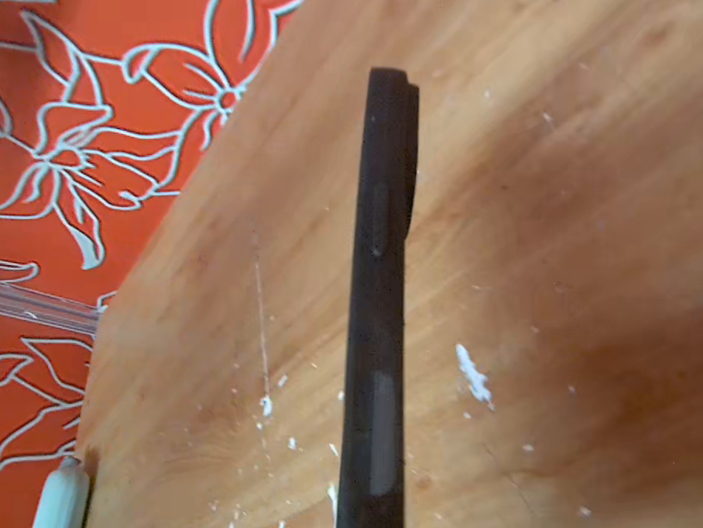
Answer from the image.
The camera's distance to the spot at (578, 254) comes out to 185 mm.
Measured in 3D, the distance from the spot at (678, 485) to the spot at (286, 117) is 402 mm.
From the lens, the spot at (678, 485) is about 136 mm away.
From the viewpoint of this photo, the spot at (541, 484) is 169 mm away.
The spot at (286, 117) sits 467 mm from the camera.
